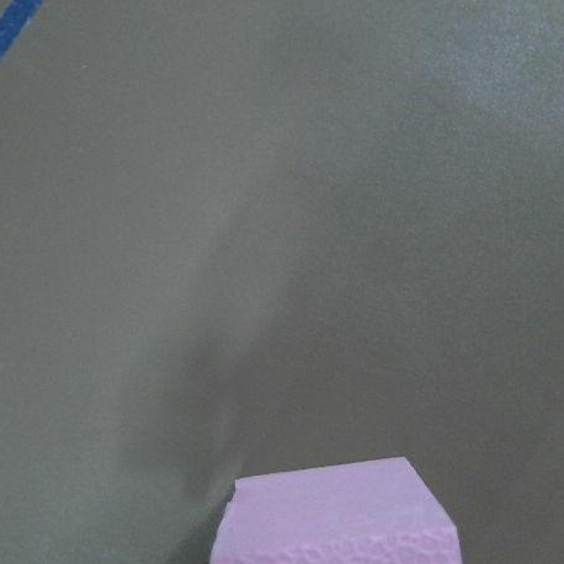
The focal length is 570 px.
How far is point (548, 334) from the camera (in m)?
0.200
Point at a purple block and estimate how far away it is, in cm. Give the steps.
Position in the image: (361, 526)
Edge pixels: (221, 524), (453, 524)
Span in the image = 453 − 221 = 232 px
Physical span ≈ 5.9 cm
Depth = focal length × physical span / span in the image = 570 × 5.9 / 232 = 14.5 cm
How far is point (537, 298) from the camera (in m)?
0.201
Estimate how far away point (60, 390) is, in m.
0.204
